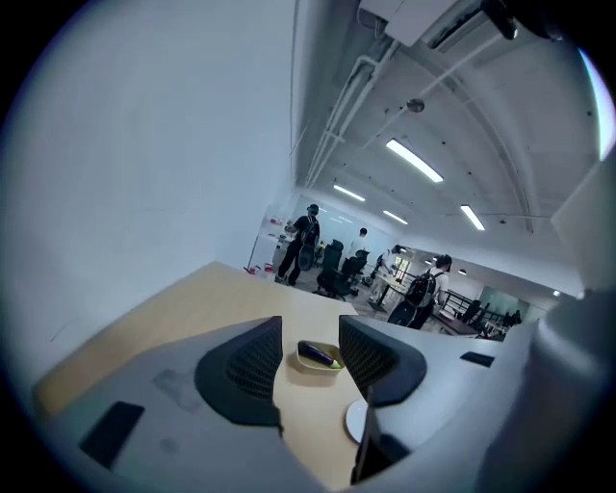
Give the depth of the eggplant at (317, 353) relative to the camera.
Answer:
I'd say 39 cm.
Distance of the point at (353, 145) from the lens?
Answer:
Around 316 cm.
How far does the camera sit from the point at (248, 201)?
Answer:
Approximately 111 cm.
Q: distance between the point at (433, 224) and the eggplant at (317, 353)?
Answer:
Looks like 559 cm.
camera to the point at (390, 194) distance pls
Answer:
439 cm from the camera.
